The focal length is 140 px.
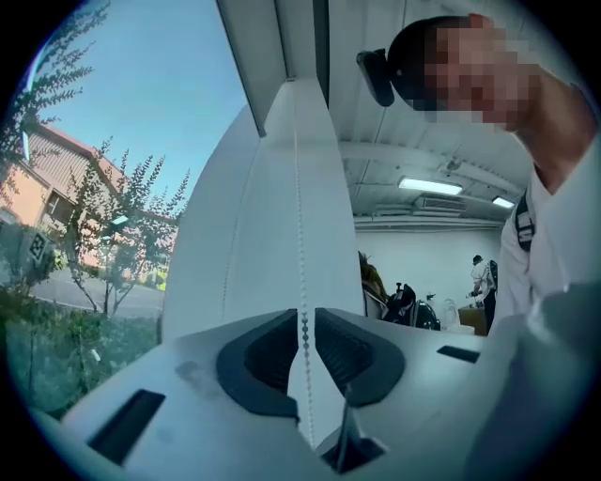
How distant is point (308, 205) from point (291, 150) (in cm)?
16.4

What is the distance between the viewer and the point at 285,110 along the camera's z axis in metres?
0.391

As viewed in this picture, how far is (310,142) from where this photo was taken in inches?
12.36

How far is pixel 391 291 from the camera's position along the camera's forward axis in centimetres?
226.3

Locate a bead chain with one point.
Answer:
(300, 225)

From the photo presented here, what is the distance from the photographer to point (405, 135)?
1.167m

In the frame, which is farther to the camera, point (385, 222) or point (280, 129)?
point (385, 222)

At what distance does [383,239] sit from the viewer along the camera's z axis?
2654 millimetres

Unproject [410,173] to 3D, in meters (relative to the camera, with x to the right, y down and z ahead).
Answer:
(1.571, -0.958, 1.642)

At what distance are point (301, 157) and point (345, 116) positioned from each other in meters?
1.363

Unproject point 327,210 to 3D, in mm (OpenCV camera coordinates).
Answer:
(44, -50, 243)

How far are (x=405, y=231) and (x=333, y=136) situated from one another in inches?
121.04

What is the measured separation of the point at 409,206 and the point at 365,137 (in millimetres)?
1789

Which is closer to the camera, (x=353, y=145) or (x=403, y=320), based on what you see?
(x=403, y=320)

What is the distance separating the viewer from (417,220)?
222.3cm

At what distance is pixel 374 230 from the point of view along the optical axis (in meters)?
2.687

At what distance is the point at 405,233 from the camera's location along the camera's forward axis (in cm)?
262.1
